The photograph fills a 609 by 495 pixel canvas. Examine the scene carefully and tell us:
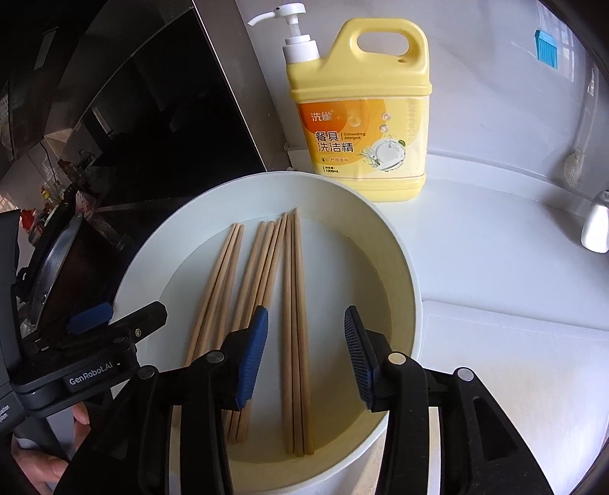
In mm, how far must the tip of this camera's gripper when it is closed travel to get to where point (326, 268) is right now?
98

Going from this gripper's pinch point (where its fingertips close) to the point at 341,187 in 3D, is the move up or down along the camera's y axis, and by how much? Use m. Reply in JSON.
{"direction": "up", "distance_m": 0.099}

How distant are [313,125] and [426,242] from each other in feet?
0.568

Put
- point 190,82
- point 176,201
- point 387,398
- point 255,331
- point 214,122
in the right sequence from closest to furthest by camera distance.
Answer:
point 387,398, point 255,331, point 190,82, point 214,122, point 176,201

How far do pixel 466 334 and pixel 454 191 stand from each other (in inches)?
7.96

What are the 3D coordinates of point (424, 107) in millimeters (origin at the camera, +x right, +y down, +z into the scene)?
(111, -142, 164)

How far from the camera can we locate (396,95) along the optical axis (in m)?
0.159

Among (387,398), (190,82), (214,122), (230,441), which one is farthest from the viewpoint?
(214,122)

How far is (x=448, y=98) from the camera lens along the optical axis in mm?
196

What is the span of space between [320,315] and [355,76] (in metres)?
0.213

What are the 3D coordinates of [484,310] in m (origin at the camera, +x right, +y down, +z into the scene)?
(0.166, 0.048, 0.168)

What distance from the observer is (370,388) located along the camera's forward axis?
0.221 feet

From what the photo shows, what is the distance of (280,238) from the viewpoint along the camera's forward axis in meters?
0.248

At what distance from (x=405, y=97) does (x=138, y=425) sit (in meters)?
0.263

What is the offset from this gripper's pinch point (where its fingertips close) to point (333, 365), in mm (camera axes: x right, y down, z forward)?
(20, 47, 42)

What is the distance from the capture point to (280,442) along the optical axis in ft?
0.462

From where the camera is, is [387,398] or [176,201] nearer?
[387,398]

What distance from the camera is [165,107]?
0.738 feet

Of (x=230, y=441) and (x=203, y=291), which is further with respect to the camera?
(x=203, y=291)

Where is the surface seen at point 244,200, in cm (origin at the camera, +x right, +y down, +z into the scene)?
(-7.2, -6.9, 26.0)

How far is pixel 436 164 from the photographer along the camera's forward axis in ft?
0.888

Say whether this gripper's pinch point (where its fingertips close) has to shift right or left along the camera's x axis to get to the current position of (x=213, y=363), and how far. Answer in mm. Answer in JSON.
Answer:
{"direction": "left", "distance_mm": 34}

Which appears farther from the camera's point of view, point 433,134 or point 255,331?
point 433,134

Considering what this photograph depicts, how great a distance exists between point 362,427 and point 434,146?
33.0cm

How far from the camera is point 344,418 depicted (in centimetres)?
14.5

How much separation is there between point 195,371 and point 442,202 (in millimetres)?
311

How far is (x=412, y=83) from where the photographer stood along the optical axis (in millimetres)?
145
